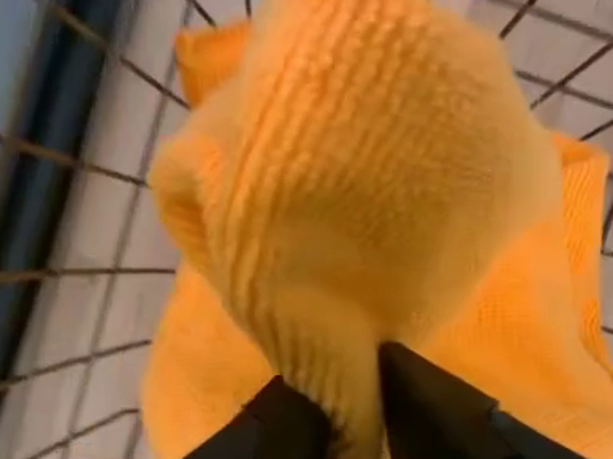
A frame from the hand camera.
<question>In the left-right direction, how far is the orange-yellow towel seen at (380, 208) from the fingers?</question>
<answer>right by 0.1 inches</answer>
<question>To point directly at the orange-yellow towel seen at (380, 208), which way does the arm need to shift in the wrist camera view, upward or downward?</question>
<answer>up</answer>
